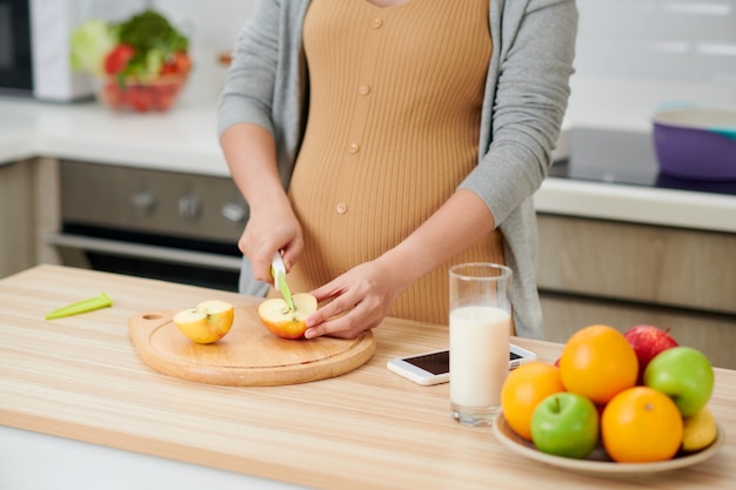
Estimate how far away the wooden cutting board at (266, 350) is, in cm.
159.5
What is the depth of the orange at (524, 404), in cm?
135.4
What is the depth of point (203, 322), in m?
1.616
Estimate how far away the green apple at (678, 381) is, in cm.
131.4
